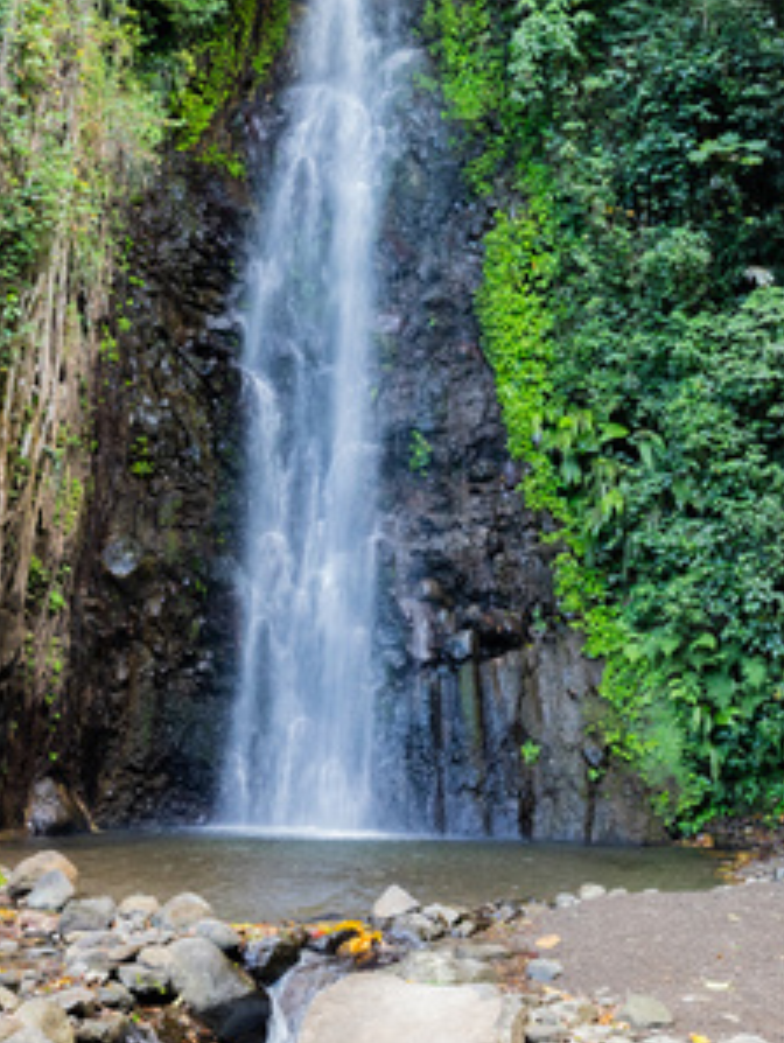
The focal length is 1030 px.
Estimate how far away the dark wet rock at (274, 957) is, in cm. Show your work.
Endpoints: (243, 947), (303, 947)
Actual span ≈ 29.2 cm
Apparent span = 303 − 243 = 60 px
Depth = focal length × actual span ÷ apparent span = 1030 × 29.2 ÷ 60 = 501.3 cm
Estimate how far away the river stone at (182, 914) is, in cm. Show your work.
Endpoints: (158, 926), (206, 899)
Actual span ≈ 28.8 cm
Apparent span = √((206 − 158)² + (926 − 899)²) = 55 px
Depth = focal length × actual span ÷ apparent span = 1030 × 28.8 ÷ 55 = 539.3 cm
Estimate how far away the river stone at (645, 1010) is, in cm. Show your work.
Endpoints: (618, 1015), (672, 1015)
Actual span ≈ 21.1 cm
Apparent span = 672 − 618 = 54 px
Depth = focal length × actual span ÷ apparent span = 1030 × 21.1 ÷ 54 = 402.5 cm
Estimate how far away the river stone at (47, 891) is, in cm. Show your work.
Endpoints: (64, 872), (31, 910)
Actual span ≈ 27.3 cm
Apparent span = √((64 − 31)² + (910 − 872)²) = 50 px
Depth = focal length × actual span ÷ apparent span = 1030 × 27.3 ÷ 50 = 562.4 cm
